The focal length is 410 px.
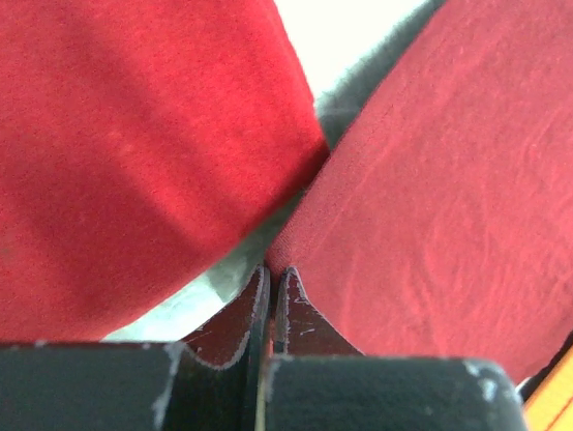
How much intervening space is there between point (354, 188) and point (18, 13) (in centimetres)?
14.4

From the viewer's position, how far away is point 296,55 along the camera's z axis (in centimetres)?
15.2

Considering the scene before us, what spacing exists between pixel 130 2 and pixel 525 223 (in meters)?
0.352

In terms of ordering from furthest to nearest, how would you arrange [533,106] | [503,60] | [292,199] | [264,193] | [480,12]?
[533,106], [503,60], [480,12], [292,199], [264,193]

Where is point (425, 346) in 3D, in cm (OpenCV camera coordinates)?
(10.5, 9.8, 29.9)

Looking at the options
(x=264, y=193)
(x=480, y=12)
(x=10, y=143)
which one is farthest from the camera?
(x=480, y=12)

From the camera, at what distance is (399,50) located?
196 mm

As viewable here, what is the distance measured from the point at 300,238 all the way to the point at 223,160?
6.6 centimetres

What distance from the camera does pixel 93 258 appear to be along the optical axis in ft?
0.412

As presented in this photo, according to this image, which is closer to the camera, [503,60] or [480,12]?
[480,12]

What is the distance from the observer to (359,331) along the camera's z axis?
0.804 feet

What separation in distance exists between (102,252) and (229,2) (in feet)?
0.280

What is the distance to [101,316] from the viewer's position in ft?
0.446

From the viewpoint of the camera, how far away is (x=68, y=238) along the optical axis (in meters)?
0.120

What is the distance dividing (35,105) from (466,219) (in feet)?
0.836

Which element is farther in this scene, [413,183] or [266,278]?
[413,183]

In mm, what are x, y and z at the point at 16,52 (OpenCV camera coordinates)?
(-66, -40, 100)

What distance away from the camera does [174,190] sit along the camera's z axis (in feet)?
0.441

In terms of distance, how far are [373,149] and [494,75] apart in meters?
0.105

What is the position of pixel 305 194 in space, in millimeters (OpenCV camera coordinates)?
(9, -10, 185)

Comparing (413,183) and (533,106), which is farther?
(533,106)

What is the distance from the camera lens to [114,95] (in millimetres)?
115

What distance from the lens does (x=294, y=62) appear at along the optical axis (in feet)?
0.492
